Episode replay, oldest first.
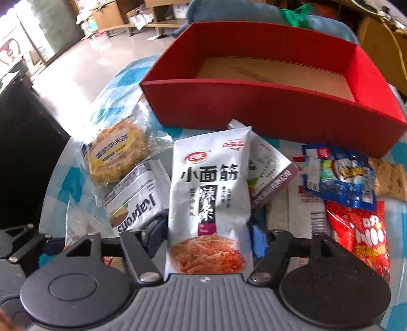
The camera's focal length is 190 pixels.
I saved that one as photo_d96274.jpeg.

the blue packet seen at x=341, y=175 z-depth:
148 millimetres.
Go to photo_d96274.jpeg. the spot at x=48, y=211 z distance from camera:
209 millimetres.
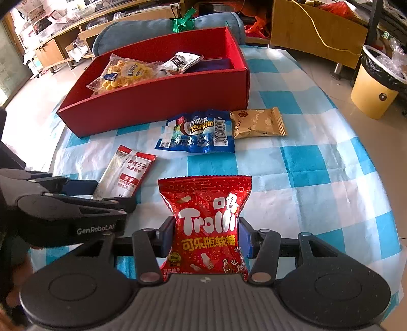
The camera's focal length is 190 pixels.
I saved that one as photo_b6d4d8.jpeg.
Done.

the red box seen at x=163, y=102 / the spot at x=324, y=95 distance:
253 millimetres.
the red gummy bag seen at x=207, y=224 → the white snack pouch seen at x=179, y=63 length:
277 millimetres.
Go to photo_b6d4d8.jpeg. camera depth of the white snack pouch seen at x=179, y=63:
283 millimetres.
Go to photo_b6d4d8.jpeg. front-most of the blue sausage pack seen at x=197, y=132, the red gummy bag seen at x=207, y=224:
The red gummy bag.
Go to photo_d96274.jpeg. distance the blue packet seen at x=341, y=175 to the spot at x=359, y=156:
45 millimetres.
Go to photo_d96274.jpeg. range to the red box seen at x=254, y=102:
157 millimetres.
